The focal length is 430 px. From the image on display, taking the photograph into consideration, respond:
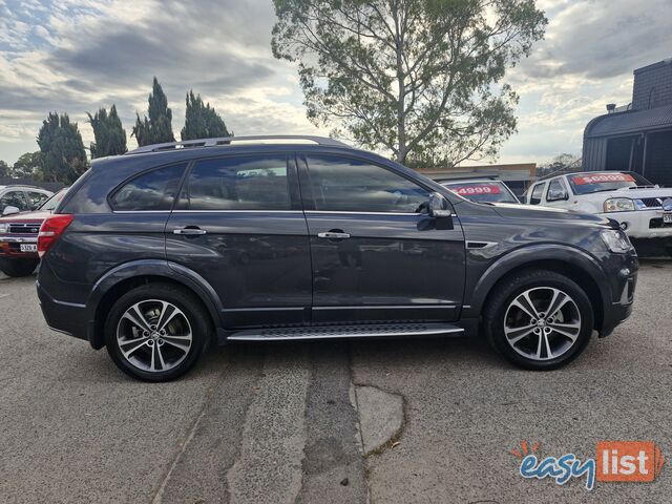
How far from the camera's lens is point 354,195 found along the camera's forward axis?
11.1 ft

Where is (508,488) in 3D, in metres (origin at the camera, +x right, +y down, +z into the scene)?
(0.86, 1.18, 2.14)

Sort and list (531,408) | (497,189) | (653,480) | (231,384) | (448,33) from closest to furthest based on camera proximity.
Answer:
(653,480), (531,408), (231,384), (497,189), (448,33)

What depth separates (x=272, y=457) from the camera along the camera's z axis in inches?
96.5

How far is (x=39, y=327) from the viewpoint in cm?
507

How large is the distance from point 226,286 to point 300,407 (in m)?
1.07

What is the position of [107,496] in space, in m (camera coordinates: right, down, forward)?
(-1.16, 1.24, 2.19)

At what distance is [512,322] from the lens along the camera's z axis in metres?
3.41

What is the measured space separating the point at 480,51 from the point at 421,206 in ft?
73.2

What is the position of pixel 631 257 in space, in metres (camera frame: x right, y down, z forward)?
(2.38, 0.05, 3.47)

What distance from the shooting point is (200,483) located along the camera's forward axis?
2.25m

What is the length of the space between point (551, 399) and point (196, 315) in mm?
2647

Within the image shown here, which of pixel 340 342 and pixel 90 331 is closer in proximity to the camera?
pixel 90 331

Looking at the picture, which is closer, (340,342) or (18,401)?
(18,401)

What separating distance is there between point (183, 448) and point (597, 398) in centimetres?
274

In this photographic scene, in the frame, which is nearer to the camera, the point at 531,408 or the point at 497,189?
the point at 531,408

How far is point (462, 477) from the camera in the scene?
7.30ft

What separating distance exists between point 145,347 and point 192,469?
1353 mm

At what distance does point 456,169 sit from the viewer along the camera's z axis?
22.2m

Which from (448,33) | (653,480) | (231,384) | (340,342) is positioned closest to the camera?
(653,480)

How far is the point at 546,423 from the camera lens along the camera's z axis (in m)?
2.68

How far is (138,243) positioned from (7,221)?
590cm

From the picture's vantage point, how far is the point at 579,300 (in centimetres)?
332
